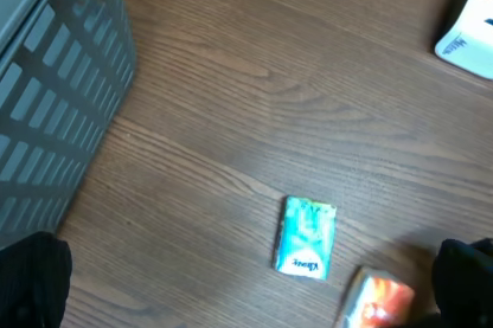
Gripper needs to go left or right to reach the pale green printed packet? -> right
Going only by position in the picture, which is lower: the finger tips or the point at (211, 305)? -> the point at (211, 305)
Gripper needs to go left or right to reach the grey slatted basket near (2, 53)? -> left
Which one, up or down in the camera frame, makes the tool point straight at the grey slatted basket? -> up
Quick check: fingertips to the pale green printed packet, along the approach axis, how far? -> approx. 23.1 cm
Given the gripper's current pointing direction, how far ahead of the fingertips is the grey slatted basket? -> approx. 8.7 cm
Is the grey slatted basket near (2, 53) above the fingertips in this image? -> yes
